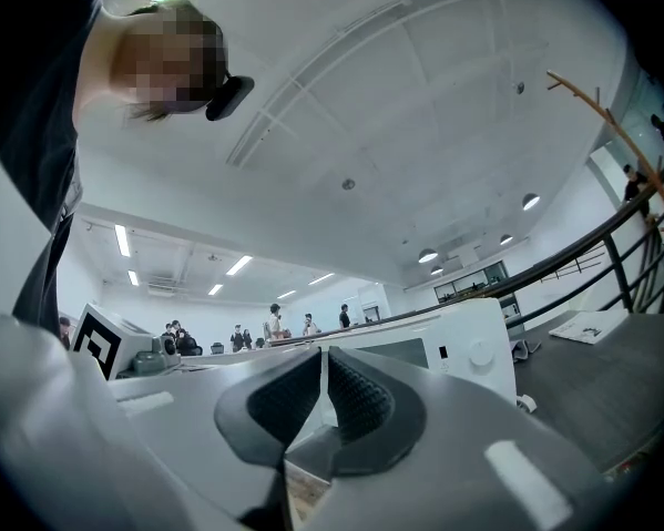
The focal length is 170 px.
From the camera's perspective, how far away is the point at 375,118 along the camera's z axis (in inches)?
78.35

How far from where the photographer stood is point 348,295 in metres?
5.860

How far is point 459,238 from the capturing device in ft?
17.156

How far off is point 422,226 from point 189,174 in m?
5.314

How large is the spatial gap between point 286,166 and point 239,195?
95.4 centimetres

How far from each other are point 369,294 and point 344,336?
5544mm

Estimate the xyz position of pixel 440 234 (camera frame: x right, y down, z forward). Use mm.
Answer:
(3582, -1025, 4967)

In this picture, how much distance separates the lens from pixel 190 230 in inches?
57.63

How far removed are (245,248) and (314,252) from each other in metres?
1.173

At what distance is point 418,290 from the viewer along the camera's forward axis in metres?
6.199

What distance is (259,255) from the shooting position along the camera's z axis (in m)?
2.287

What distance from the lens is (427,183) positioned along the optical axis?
320.4 centimetres

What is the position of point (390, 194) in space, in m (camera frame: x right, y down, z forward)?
(1.281, -1.539, 3.393)

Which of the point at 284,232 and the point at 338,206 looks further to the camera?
the point at 338,206

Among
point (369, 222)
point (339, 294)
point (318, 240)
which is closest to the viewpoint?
point (318, 240)

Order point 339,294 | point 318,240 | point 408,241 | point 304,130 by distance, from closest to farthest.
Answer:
point 304,130
point 318,240
point 408,241
point 339,294

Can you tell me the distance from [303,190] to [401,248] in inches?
147.93

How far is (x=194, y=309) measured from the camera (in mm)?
4683

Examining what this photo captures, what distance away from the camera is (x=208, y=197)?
1.695 m

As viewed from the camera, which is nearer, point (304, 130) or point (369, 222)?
point (304, 130)

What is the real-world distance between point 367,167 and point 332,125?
1.016 m

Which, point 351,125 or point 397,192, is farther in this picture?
point 397,192

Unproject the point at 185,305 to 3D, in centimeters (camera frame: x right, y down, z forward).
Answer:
(-500.5, 136.9, 451.6)
